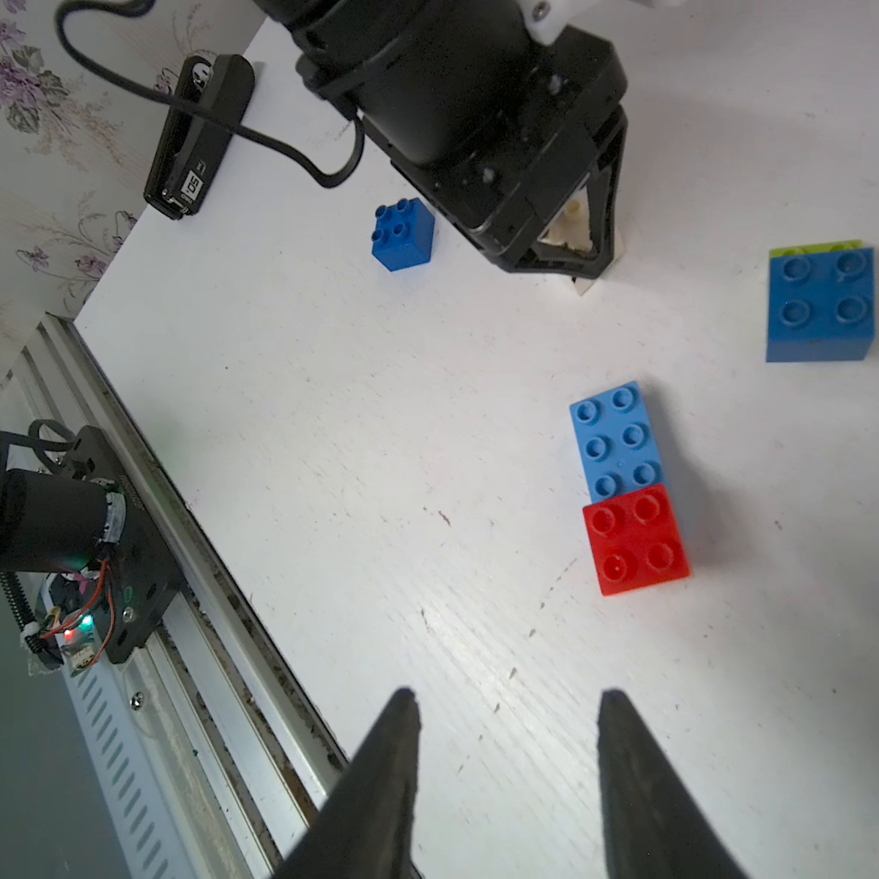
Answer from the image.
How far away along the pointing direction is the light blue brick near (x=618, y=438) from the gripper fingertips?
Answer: 0.122 meters
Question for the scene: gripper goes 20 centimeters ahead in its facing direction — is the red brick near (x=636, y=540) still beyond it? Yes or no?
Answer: no
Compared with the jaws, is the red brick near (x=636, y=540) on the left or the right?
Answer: right
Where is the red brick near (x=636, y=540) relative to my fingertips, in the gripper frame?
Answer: right 0.051 meters, then down 0.025 meters, then forward 0.085 meters
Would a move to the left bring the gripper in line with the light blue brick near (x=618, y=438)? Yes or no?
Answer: no
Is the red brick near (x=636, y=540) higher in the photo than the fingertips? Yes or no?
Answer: yes
